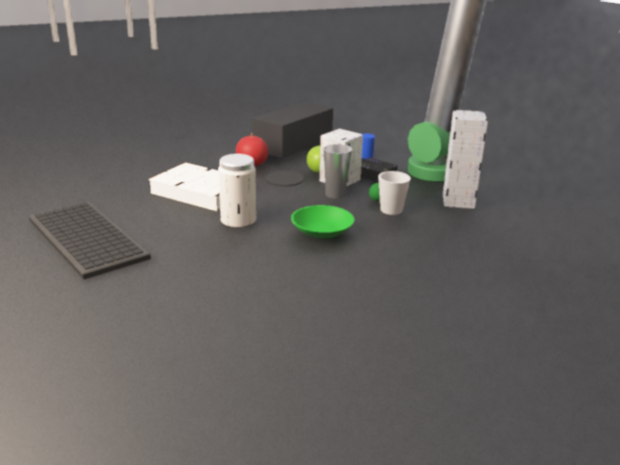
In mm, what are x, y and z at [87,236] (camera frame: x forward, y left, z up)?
(1245, 435, -8)

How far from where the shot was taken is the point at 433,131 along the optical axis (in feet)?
5.062

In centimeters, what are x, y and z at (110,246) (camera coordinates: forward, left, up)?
(121.1, 37.9, -2.7)

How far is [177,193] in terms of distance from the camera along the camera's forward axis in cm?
145.1

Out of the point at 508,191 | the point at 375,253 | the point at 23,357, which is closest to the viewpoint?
the point at 23,357

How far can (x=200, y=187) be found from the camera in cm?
144.2

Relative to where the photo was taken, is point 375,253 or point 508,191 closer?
point 375,253

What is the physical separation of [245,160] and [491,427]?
2.366ft

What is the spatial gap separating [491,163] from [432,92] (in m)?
0.315

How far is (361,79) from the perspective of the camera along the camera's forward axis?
2.595 meters

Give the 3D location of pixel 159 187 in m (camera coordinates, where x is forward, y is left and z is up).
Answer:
(1.473, 0.349, 0.105)

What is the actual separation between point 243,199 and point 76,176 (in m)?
0.522

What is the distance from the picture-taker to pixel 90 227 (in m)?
1.284

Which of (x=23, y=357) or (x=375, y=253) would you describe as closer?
(x=23, y=357)

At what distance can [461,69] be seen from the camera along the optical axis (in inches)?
58.20

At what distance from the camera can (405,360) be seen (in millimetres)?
943

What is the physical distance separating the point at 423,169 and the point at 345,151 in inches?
9.06

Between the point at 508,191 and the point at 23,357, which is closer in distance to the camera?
the point at 23,357

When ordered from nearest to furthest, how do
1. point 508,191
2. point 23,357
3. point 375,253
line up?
point 23,357 < point 375,253 < point 508,191

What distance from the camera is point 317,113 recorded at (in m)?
1.797

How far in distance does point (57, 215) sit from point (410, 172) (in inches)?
33.38

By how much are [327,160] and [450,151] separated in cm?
27.6

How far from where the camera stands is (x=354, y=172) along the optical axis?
156.2 centimetres
